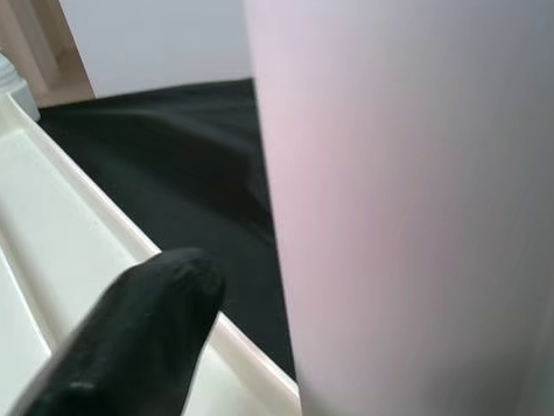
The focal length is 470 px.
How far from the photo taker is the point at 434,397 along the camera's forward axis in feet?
0.193

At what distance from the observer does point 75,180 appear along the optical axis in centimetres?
31.0

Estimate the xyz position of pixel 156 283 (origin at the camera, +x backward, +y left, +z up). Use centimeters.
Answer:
(-7.5, 1.9, -1.2)

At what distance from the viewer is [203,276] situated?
0.280ft

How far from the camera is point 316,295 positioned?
0.062 metres

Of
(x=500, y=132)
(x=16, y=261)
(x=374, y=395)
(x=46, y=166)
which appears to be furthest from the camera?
(x=46, y=166)

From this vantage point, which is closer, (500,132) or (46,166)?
(500,132)

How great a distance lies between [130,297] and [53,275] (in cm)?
18.6

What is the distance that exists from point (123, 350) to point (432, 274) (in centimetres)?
4.1

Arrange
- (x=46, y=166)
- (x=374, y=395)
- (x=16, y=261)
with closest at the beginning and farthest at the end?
(x=374, y=395) → (x=16, y=261) → (x=46, y=166)

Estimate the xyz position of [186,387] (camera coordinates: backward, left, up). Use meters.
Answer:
(-0.075, 0.014, -0.028)

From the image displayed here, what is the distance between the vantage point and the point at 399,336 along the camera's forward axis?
5.7 cm

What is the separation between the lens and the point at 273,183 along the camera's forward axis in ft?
0.205

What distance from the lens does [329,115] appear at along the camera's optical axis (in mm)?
51

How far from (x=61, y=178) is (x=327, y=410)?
306mm

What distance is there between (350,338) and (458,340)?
0.045 feet

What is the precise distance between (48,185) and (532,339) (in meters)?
0.327

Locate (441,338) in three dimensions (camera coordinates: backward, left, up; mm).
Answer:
(-55, -20, -16)

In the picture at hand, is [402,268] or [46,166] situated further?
[46,166]

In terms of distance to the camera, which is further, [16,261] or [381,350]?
[16,261]

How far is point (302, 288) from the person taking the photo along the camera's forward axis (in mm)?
64

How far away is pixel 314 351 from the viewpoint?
6.7 centimetres

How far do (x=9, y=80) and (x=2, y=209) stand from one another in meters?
0.178
